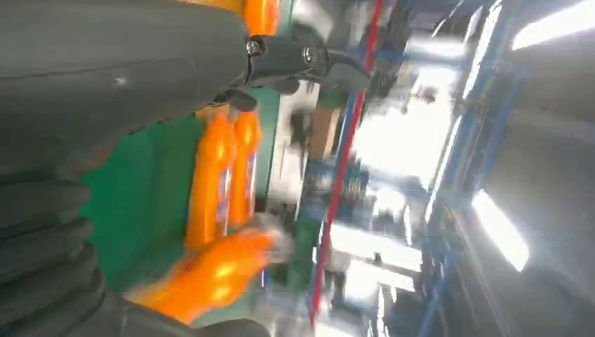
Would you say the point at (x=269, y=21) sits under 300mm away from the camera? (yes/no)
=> No.
